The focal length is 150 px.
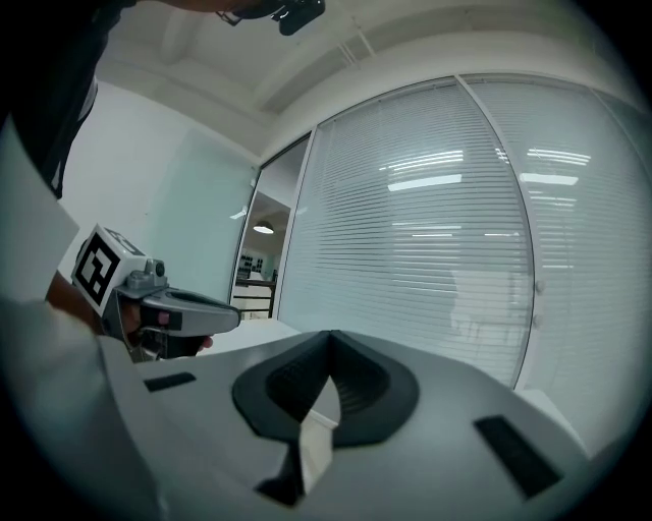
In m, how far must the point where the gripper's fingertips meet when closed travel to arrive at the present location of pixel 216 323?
0.115

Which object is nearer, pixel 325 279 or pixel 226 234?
pixel 325 279

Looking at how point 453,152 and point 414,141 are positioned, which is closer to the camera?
point 453,152

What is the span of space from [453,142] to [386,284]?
2.178 feet

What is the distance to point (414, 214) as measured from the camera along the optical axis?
20.65 inches

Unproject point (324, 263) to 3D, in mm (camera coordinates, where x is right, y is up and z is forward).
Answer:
(-19, -41, 742)

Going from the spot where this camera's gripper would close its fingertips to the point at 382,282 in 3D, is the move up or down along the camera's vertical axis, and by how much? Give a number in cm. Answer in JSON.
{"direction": "down", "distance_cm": 5.0}

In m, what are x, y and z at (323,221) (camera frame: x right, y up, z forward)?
(-0.027, 0.179, 0.817)

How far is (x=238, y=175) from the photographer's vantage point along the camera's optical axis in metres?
1.405

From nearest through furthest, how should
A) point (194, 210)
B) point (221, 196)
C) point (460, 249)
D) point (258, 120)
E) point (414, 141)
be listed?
point (460, 249)
point (414, 141)
point (194, 210)
point (221, 196)
point (258, 120)

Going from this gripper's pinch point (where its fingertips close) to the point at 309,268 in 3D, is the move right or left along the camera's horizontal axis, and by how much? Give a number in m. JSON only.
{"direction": "left", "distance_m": 0.094}

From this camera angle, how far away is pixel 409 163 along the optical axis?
57.3 centimetres

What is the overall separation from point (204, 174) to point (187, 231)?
0.567m

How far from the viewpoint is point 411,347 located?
1.390 feet

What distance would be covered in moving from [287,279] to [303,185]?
25.62 inches

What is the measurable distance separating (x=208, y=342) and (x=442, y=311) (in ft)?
1.850

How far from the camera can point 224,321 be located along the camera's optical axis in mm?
141

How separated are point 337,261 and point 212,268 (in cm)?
126.7

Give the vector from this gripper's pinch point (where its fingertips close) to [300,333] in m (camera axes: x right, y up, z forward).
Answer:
(-0.136, -0.344, 0.612)

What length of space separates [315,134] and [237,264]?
140.7cm

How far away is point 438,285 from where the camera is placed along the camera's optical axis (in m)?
0.424

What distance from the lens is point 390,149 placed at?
2.124 ft

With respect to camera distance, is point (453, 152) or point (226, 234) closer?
point (453, 152)

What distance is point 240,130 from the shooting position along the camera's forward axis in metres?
1.398

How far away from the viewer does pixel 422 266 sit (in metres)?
0.470

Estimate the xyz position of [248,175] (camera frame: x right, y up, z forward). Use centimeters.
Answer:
(-89.0, 87.7, 148.5)

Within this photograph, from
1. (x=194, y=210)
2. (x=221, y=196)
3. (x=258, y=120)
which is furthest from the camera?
(x=258, y=120)
